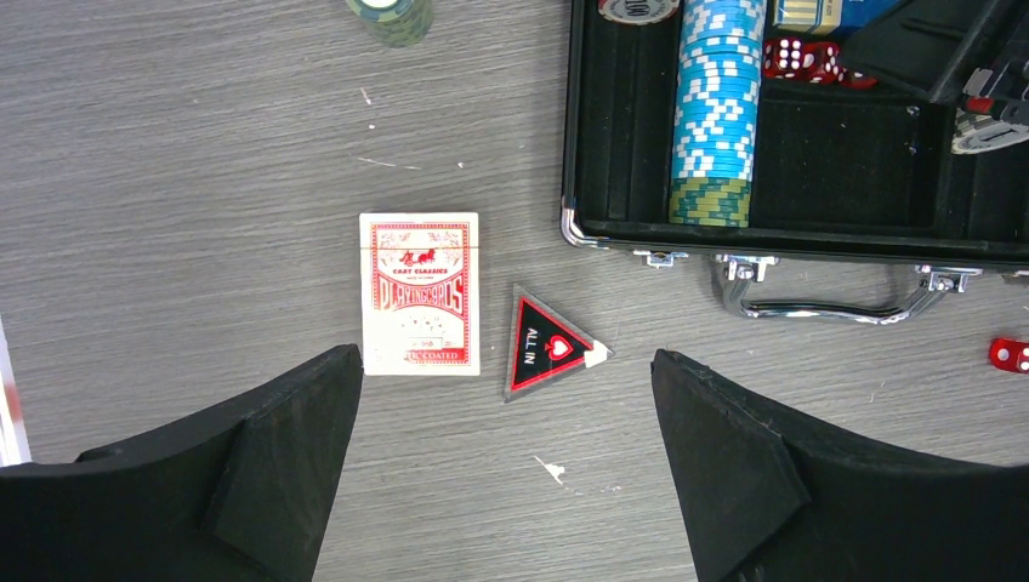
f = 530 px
A gripper closing on the red-backed card deck at 419,247 needs an opening of about 6 cm.
The handle at 941,281 lies at roughly 27 cm from the camera.
Along the camera's viewing axis, the red-backed card deck at 419,247 is 29 cm out.
The real-world distance between the red-backed card deck at 419,247 and the handle at 941,281 is approximately 28 cm.
